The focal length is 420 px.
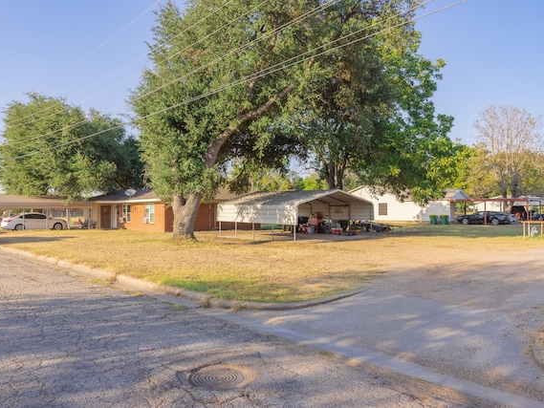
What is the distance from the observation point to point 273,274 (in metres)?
11.1

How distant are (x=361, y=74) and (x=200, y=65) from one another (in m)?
7.88

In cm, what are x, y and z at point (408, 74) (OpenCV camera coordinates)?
(933, -888, 2858)

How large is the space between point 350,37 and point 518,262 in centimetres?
1206

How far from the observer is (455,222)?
166 ft

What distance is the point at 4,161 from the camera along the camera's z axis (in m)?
37.7

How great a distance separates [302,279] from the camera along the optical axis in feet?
34.2

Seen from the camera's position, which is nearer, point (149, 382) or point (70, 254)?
point (149, 382)

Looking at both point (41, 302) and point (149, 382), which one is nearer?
point (149, 382)

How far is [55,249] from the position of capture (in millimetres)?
17427

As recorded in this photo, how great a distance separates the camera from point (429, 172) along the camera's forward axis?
26159 millimetres

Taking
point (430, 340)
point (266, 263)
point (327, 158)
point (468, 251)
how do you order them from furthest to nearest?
point (327, 158)
point (468, 251)
point (266, 263)
point (430, 340)

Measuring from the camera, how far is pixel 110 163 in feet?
121

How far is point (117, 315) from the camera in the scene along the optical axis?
7080 mm

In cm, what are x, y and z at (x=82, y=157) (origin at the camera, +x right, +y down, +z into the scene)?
(-1592, -394, 3497)

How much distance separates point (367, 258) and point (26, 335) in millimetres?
11483

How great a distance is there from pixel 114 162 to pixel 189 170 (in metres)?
20.3

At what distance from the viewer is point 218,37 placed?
1917 cm

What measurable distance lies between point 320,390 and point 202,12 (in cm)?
1893

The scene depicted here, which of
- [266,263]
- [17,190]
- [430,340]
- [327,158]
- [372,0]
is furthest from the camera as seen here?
[17,190]

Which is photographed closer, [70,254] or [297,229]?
[70,254]

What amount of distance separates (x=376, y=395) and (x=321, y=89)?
745 inches

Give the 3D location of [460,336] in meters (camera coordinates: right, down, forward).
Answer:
(2.70, 1.91, 6.01)
